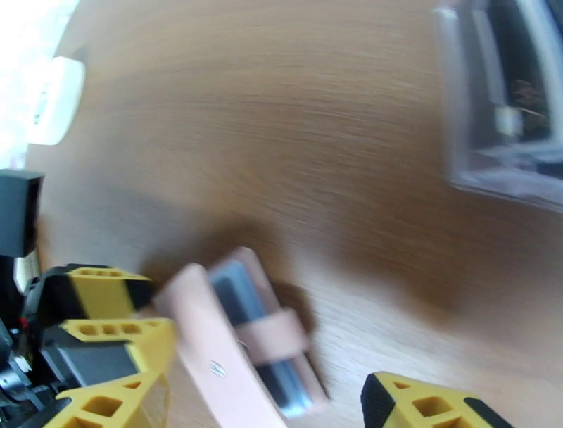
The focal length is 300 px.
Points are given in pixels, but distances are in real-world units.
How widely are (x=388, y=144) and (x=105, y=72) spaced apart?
28.3 cm

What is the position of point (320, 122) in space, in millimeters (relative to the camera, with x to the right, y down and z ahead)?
(23, -58, 147)

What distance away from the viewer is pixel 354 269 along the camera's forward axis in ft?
0.47

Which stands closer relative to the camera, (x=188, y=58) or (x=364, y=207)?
(x=364, y=207)

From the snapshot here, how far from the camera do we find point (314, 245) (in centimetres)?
15.3

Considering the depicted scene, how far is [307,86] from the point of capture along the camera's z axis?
0.15 m

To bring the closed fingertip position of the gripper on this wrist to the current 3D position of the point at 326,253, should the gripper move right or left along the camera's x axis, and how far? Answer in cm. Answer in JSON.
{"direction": "right", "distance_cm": 2.3}

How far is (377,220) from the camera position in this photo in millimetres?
138

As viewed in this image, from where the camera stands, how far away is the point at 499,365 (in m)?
0.11

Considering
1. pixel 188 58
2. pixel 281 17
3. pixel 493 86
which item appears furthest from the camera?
pixel 188 58

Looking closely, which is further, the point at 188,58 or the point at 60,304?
the point at 188,58

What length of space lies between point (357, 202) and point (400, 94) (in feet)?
0.20

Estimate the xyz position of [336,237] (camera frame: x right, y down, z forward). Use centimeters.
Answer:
(3.0, 0.2, 14.8)

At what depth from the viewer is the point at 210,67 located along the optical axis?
17.5 centimetres

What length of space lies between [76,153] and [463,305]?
362 millimetres

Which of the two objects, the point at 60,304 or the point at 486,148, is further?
the point at 60,304

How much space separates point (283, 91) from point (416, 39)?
84mm

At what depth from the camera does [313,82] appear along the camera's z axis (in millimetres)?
147

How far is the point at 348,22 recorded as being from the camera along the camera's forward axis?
134mm

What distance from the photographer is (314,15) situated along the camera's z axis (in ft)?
0.47

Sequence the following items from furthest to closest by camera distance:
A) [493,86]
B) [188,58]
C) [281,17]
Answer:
[188,58] > [281,17] > [493,86]

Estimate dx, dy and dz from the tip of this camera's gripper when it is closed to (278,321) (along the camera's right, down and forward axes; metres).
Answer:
(-0.001, -0.002, 0.063)

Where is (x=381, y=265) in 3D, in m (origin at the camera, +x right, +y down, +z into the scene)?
(0.052, 0.016, 0.139)

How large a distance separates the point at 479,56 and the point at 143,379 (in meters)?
0.21

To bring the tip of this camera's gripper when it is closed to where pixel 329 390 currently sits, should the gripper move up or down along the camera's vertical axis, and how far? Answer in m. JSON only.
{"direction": "down", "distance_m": 0.043}

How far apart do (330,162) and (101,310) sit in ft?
0.58

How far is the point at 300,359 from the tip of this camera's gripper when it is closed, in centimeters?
7.0
